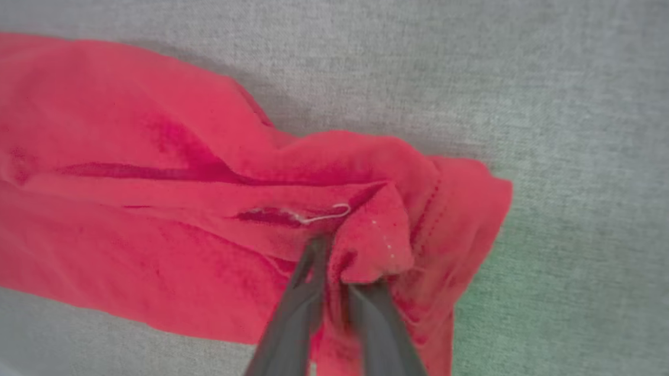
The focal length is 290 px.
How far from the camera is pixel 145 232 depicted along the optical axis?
13.5 centimetres

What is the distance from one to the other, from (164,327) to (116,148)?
0.090 m

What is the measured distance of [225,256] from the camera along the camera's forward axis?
126 millimetres

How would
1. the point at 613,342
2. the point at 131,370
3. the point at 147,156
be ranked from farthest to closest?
the point at 131,370 > the point at 147,156 > the point at 613,342

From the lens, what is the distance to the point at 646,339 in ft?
0.317

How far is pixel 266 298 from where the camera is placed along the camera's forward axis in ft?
0.398

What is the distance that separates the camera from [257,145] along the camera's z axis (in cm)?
10.6

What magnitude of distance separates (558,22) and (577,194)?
0.062 meters

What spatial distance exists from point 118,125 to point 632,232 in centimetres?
20.8

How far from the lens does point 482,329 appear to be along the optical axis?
111mm

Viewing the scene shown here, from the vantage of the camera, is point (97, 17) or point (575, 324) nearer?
point (575, 324)

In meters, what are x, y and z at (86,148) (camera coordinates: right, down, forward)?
(-0.122, -0.019, 0.138)

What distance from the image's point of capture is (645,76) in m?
0.097

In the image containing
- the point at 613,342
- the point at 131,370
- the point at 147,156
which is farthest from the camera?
the point at 131,370

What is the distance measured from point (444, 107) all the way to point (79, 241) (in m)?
0.188

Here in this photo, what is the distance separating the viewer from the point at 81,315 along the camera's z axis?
17.2 cm

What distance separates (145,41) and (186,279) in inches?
4.81

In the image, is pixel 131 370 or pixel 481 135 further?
pixel 131 370

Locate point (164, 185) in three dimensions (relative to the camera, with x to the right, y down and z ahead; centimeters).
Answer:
(-7.1, -0.1, 12.0)

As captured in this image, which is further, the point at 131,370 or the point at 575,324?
the point at 131,370

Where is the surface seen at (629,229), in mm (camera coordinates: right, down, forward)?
(102, 14, 98)

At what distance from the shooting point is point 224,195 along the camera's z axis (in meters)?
0.113

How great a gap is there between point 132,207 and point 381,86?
4.88 inches
